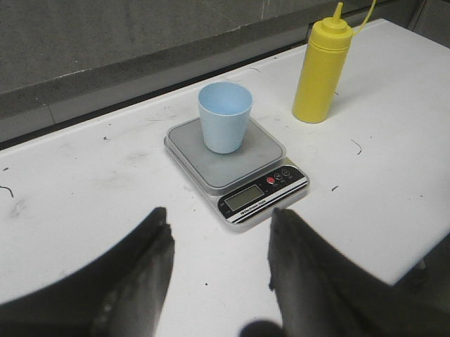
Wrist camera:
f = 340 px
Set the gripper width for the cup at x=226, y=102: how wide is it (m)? ~0.064 meters
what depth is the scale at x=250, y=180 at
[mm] ~488 millimeters
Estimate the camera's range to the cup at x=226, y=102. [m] ~0.499 meters
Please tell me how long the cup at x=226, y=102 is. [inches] ~4.0 inches
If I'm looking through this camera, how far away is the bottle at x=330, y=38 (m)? ~0.507 meters
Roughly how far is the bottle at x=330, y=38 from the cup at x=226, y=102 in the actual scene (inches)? ~7.1 inches
